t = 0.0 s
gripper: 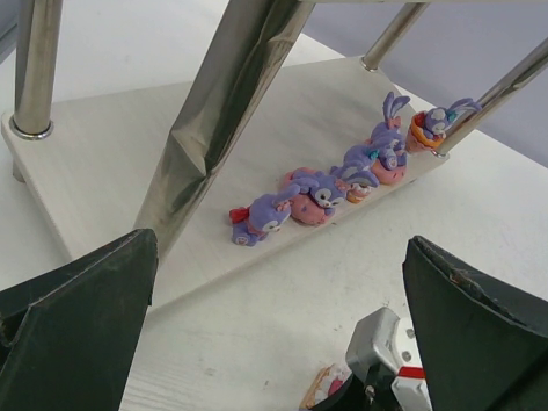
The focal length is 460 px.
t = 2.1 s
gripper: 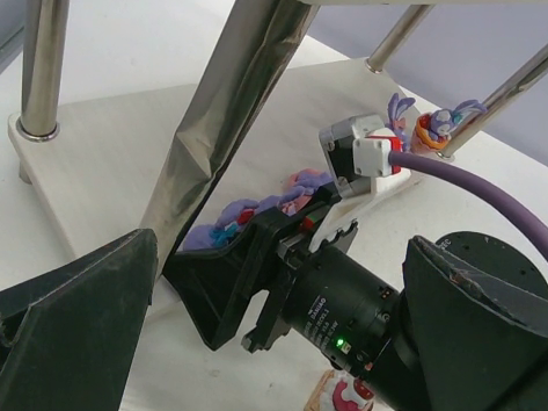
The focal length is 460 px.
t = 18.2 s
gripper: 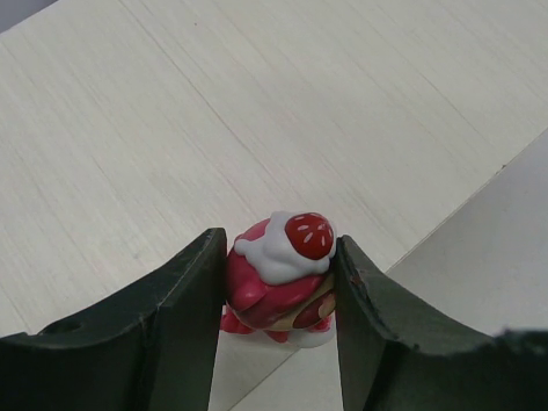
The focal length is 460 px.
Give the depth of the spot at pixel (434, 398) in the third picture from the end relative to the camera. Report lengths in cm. approx. 11.5 centimeters
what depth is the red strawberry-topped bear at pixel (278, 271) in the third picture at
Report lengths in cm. approx. 12.7 centimeters
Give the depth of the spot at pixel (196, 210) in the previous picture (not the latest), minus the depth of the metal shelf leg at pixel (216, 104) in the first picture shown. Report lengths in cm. 5.9 centimeters
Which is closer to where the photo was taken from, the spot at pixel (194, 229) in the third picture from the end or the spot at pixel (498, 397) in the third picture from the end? the spot at pixel (498, 397) in the third picture from the end
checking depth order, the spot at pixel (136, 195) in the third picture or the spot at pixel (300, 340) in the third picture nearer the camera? the spot at pixel (300, 340) in the third picture
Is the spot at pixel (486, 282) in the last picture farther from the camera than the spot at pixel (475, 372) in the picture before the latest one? yes
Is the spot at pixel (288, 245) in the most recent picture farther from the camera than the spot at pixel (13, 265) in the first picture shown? no
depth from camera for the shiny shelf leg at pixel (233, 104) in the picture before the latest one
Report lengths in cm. approx. 16.6 centimeters
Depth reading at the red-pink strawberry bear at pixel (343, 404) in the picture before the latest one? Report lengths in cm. approx. 38.2 centimeters
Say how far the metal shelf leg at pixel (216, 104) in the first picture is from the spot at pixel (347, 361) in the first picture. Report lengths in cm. approx. 16.9 centimeters
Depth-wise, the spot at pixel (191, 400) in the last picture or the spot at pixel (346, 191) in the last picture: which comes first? the spot at pixel (191, 400) in the last picture
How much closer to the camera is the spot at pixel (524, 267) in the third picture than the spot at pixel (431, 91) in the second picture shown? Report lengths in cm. 28.8 centimeters
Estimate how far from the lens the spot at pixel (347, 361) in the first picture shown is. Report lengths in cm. approx. 26.0 centimeters
